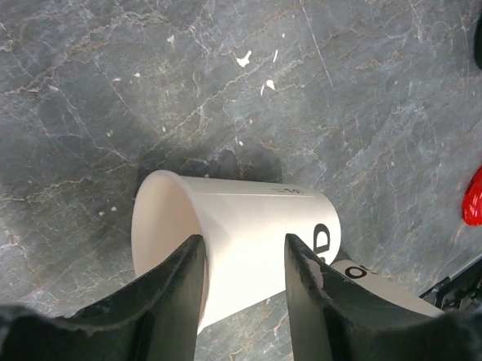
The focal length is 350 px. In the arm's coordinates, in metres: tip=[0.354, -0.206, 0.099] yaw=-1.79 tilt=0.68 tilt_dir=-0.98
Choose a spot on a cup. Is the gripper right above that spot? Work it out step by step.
Cup: at (243, 213)
Going straight down, the gripper lands at: (228, 226)
Error right in the picture ≈ 0.012 m
Error up in the picture ≈ 0.000 m
Picture right, in the arm's axes = (cos(yaw), sin(yaw)) = (cos(-1.79), sin(-1.79)) = (-0.217, -0.976)
Picture up, in the arm's axes = (-sin(yaw), cos(yaw)) = (0.976, -0.217)
Move = error right × picture right + error up × picture up = 0.012 × (-0.217, -0.976) + 0.000 × (0.976, -0.217) = (-0.003, -0.012) m
Target = tip + move = (0.354, -0.206) + (-0.003, -0.012) = (0.351, -0.218) m
Length of the move = √((-0.003)² + (-0.012)²) = 0.012 m
Lined up (within 0.02 m)? 0.012 < 0.02, so yes
